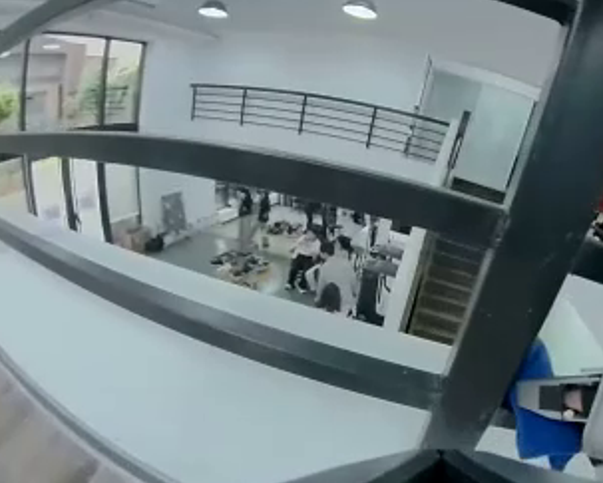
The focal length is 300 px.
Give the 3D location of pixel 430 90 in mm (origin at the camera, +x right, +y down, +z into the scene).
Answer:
(2750, -3757, 6567)

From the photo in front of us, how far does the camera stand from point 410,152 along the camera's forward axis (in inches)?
228.17

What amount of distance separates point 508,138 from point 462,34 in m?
2.778

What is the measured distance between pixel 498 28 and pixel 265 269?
5867mm

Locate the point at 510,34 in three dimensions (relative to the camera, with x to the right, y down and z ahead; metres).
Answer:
(3.252, -4.026, 4.163)

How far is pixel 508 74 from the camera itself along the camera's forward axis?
4426 millimetres

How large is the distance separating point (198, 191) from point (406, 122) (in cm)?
569.2

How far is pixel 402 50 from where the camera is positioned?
547.6 centimetres

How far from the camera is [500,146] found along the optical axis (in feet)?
19.871

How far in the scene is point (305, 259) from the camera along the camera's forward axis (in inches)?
238.22

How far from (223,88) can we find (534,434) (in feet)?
26.834

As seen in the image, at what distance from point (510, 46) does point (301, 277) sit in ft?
19.206

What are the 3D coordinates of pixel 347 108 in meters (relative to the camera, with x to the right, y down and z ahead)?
(0.775, -2.726, 6.128)

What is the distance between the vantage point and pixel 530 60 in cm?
413.0

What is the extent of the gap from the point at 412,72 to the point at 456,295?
4562mm

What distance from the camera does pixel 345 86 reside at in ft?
20.162

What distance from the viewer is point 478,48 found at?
4559 mm

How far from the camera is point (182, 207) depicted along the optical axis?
8.268m
